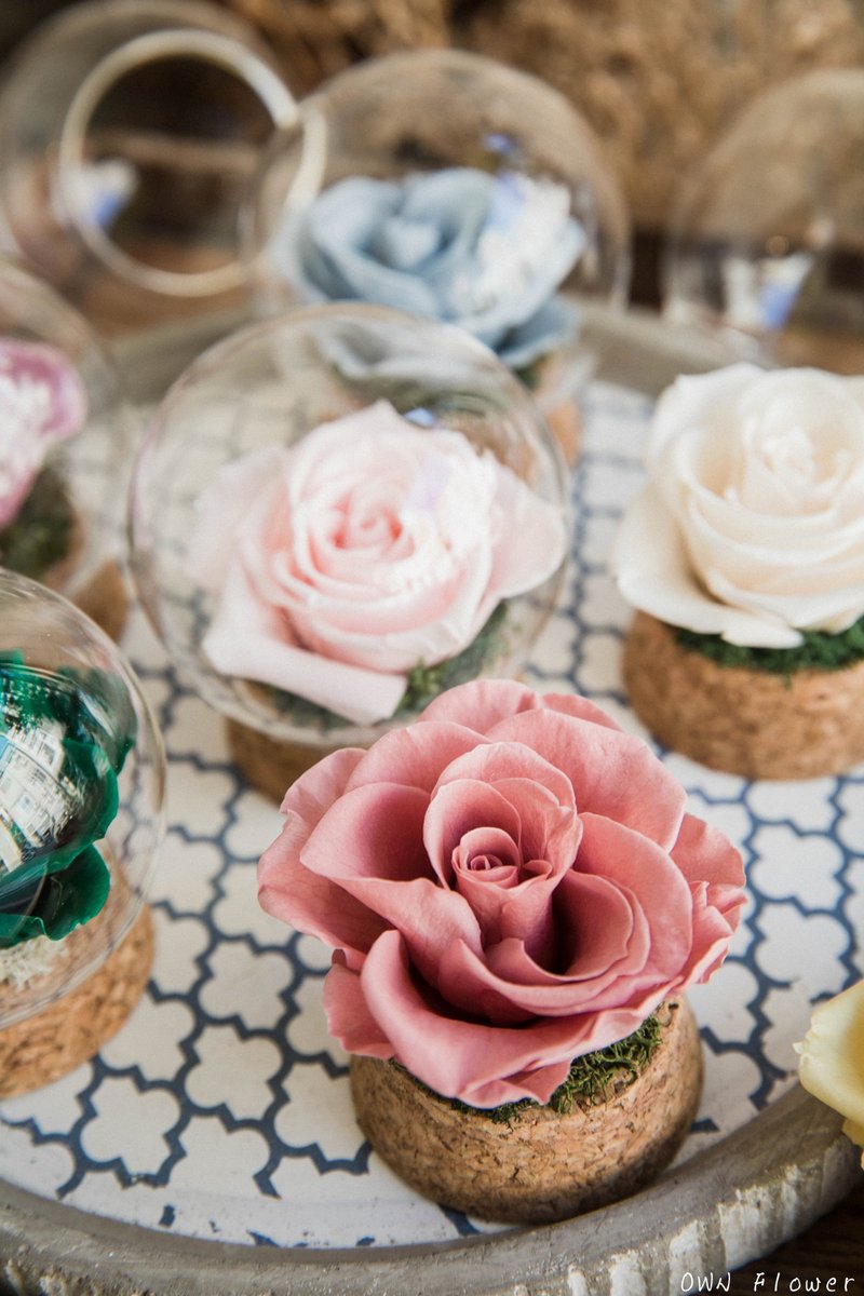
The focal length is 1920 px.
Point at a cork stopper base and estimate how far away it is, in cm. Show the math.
Pixel: (535, 1136)
Endpoints: (380, 1155), (693, 1116)
Apparent size = √((693 − 380)² + (1155 − 1116)²) = 315 px
Real size ≈ 5.0 cm
Distance from the camera = focal length × real size / apparent size = 1920 × 5.0 / 315 = 30.5 cm
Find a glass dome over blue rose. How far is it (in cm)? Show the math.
Pixel: (447, 213)
Endpoints: (280, 138), (622, 291)
Apparent size = √((622 − 280)² + (291 − 138)²) = 375 px
Real size ≈ 8.2 cm
Distance from the camera = focal length × real size / apparent size = 1920 × 8.2 / 375 = 42.0 cm
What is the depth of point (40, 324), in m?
0.407
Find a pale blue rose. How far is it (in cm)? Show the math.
Pixel: (444, 253)
Endpoints: (281, 232), (569, 271)
Apparent size = √((569 − 281)² + (271 − 232)²) = 291 px
Real size ≈ 6.2 cm
Distance from the camera = focal length × real size / apparent size = 1920 × 6.2 / 291 = 40.9 cm
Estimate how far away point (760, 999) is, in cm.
34.0
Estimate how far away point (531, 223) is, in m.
0.415
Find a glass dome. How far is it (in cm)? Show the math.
Pixel: (345, 523)
Endpoints: (174, 659), (520, 387)
Apparent size = √((520 − 174)² + (659 − 387)²) = 440 px
Real size ≈ 8.0 cm
Distance from the camera = focal length × real size / apparent size = 1920 × 8.0 / 440 = 34.9 cm
